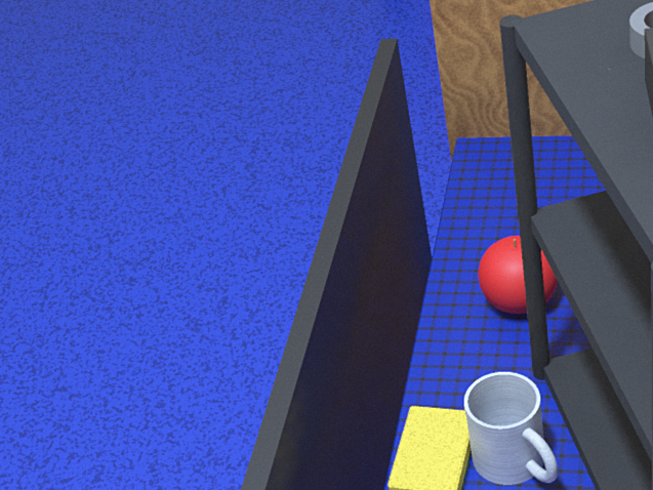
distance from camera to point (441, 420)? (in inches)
44.8 inches.
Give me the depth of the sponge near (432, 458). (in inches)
43.5 inches.
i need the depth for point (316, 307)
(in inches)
44.3 inches.
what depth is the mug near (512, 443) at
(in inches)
41.8 inches.
